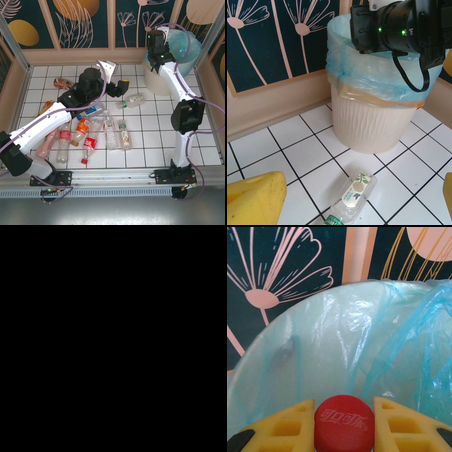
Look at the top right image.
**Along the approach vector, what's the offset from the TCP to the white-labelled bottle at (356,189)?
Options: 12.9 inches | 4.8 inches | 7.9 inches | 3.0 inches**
7.9 inches

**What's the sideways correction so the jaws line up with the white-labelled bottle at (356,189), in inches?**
Left 0.6 inches

